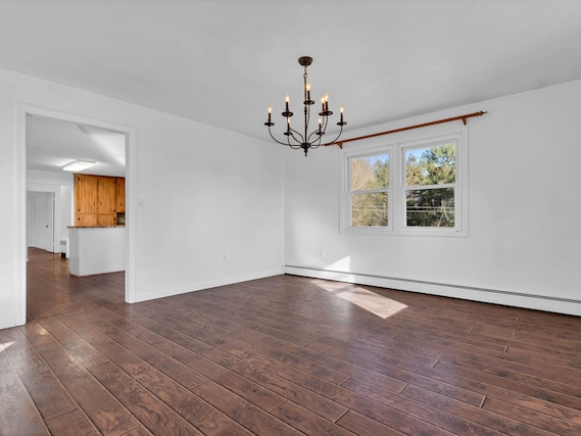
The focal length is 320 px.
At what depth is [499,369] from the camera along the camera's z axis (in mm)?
2191

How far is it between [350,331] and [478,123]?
9.94ft

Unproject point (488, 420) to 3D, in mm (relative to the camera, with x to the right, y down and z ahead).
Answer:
(1025, 1044, 1632)

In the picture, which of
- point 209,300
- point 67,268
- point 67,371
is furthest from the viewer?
point 67,268

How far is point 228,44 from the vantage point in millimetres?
2678

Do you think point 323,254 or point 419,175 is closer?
point 419,175

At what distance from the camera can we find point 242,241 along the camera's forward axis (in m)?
5.45

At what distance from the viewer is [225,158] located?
5180mm

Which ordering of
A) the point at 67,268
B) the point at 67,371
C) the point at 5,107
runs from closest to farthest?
the point at 67,371 → the point at 5,107 → the point at 67,268

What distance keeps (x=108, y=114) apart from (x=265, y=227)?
9.71 ft

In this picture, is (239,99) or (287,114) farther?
(239,99)

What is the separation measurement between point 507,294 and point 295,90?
3432 millimetres

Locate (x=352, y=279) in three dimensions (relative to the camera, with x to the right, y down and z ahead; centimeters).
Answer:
(101, 99, 516)

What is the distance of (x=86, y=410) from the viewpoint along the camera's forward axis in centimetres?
179

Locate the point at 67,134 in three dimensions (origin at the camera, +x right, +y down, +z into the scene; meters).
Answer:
(-3.70, -1.39, 5.43)

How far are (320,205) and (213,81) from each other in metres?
2.86

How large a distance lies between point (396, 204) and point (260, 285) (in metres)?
2.44

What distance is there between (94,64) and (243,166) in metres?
2.68

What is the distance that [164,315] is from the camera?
356 centimetres

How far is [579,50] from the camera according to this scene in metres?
2.74

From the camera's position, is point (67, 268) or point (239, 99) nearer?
point (239, 99)

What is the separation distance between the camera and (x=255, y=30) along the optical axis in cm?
247

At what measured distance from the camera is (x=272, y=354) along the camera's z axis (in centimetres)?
249
